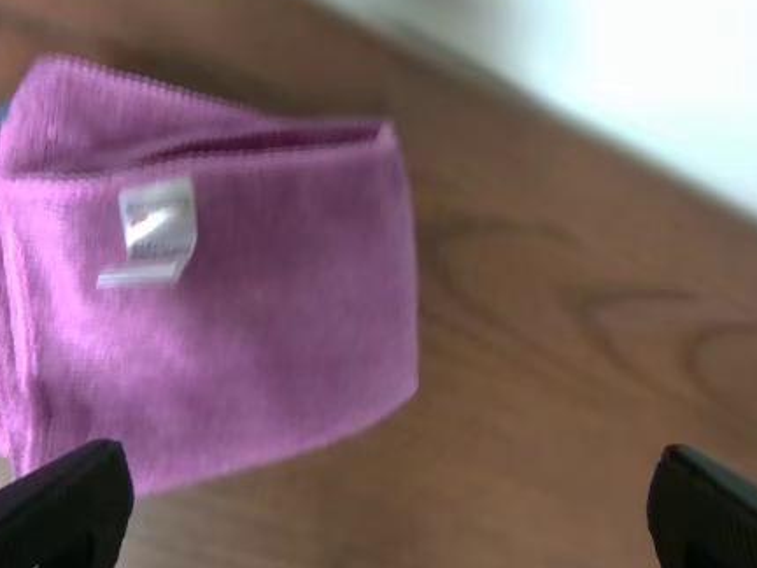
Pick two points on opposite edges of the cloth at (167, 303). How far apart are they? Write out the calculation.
True span ≈ 14.1 cm
Opposite edges: (167, 86), (167, 488)
Span in the image = 488 - 86 = 402 px
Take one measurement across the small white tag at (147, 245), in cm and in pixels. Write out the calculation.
True span ≈ 2.8 cm
Opposite edges: (147, 186), (147, 284)
Span in the image = 284 - 186 = 98 px
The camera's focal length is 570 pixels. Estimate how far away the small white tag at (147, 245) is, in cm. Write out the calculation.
Depth = focal length · true span / span in the image = 570 · 2.8 / 98 = 16.3 cm
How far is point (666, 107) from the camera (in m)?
0.36
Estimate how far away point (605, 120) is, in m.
0.38
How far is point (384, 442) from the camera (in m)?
0.31
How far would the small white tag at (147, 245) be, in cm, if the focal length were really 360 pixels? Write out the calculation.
Depth = focal length · true span / span in the image = 360 · 2.8 / 98 = 10.3 cm
